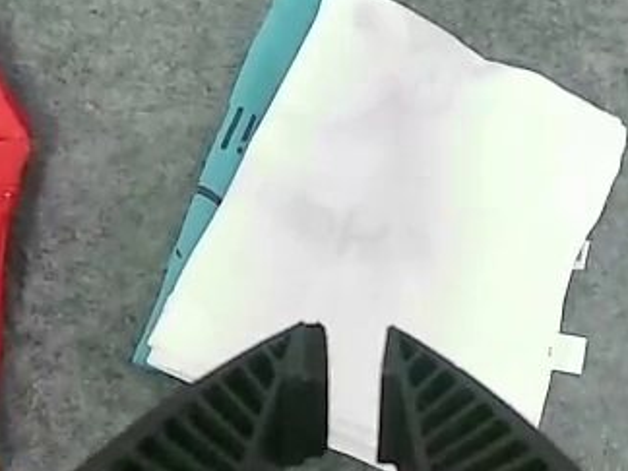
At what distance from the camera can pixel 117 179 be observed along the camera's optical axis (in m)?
0.34

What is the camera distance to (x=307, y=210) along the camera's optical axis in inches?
12.49

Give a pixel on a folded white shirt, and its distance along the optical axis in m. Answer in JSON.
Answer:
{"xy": [388, 208], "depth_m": 0.322}

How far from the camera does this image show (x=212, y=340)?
0.30 m

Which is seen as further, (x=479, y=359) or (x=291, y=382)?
(x=479, y=359)

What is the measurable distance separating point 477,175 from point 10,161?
17.0 cm

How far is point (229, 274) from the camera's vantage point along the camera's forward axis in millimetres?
307

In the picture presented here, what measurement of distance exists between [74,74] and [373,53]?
11.8 centimetres

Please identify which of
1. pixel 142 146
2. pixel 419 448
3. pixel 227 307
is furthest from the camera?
pixel 142 146

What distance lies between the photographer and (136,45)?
359 millimetres

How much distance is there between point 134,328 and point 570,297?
0.597 ft

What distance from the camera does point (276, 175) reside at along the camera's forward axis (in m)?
0.32

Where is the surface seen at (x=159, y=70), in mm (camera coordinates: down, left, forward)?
(-67, 62, 358)

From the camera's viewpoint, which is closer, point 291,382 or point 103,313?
point 291,382

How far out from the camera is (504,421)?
0.350ft

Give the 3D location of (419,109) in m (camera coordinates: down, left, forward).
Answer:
(-0.048, -0.040, 0.330)

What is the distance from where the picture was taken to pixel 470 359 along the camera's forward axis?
1.025 feet

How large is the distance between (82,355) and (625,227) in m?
0.24

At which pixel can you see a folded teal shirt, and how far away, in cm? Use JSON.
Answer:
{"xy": [223, 159], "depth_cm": 33.2}
